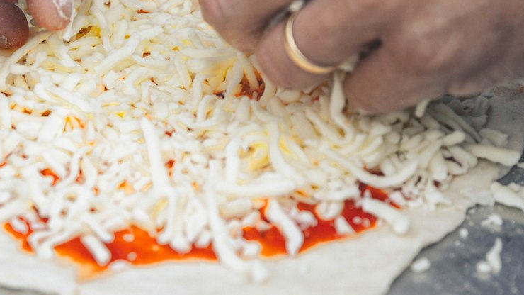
In camera coordinates, the ring on finger @ 297,51 has a depth of 38.1cm.
Seen from the camera, the spot at pixel 311,202 lies at a depth of 41.1cm.
As the crow flies, the ring on finger @ 297,51 to the spot at pixel 55,168 is 8.0cm.
